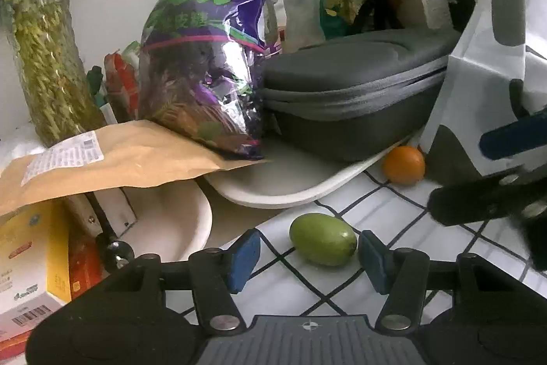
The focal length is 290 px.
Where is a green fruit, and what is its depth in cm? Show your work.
Location: (325, 240)
Opposite edges: (316, 263), (328, 215)
Apparent span = sqrt((328 - 316)**2 + (263 - 215)**2) = 49 px
True span ~ 2.7 cm
Distance = focal length * true span / apparent span = 290 * 2.7 / 49 = 16.0 cm
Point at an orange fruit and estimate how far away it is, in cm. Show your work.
Location: (403, 164)
Opposite edges: (404, 146), (404, 185)
Apparent span = 185 - 146 = 39 px
True span ~ 2.8 cm
Distance = focal length * true span / apparent span = 290 * 2.8 / 39 = 20.8 cm
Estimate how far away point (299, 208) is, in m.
0.19
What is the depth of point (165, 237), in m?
0.17
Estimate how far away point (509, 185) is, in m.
0.08
